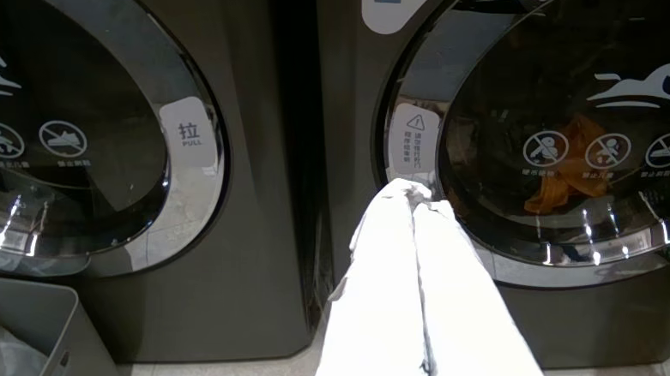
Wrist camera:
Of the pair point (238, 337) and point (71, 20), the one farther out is point (238, 337).
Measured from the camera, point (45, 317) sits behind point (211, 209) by 13.5cm.
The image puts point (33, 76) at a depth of 64.9cm.
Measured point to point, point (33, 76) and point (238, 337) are 58.4cm apart.
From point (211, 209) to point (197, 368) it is 47.0cm.
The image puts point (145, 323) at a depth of 100.4cm.
